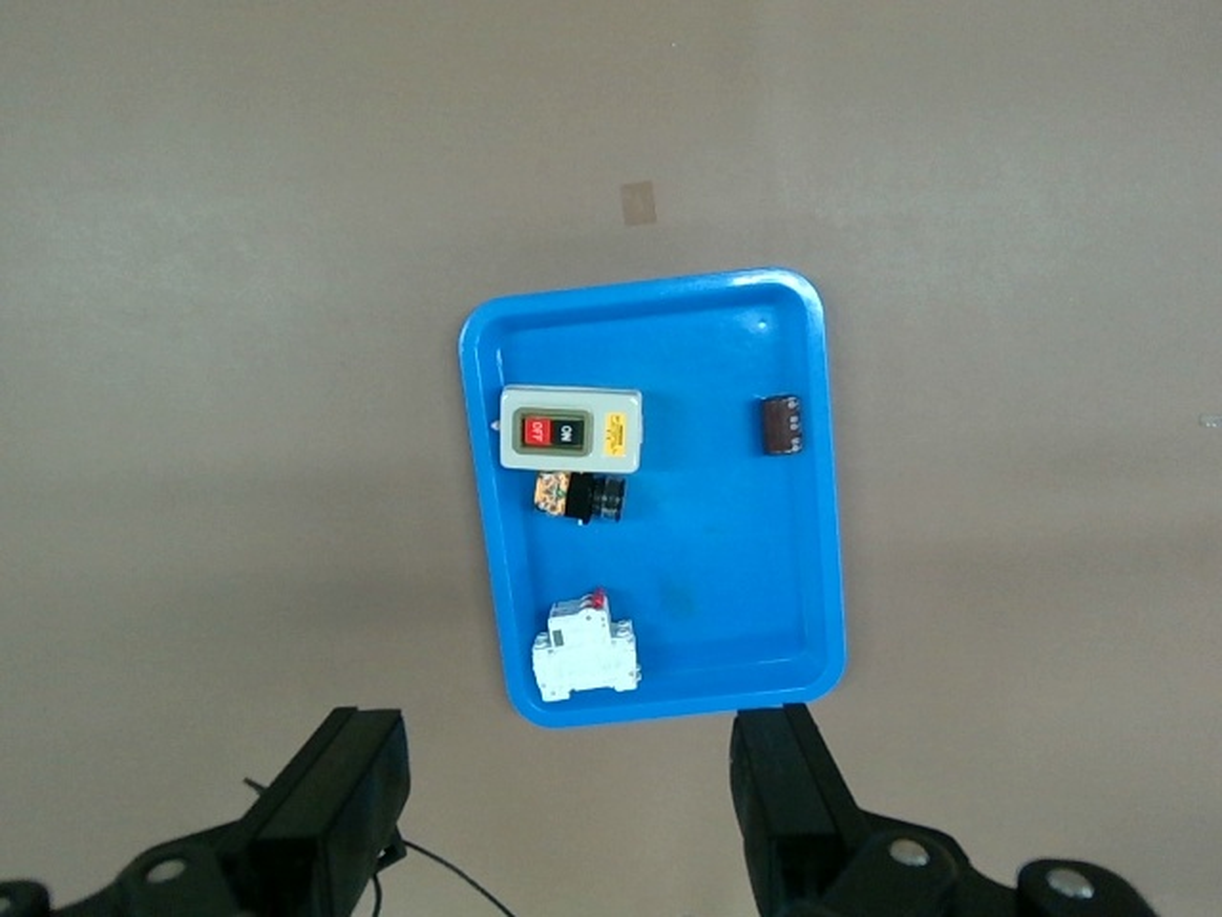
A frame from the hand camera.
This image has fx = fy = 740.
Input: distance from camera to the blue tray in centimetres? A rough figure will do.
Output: around 59 centimetres
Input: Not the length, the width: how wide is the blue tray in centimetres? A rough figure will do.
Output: around 26 centimetres
